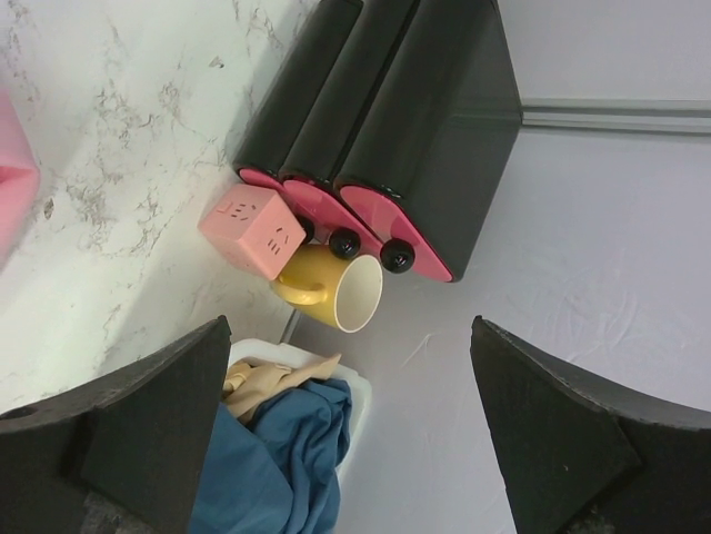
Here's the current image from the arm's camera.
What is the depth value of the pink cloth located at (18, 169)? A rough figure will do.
About 18 centimeters.
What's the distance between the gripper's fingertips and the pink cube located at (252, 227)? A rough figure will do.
About 23 centimeters.
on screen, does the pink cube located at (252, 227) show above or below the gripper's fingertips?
Above.
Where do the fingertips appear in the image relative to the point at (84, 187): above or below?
Below.
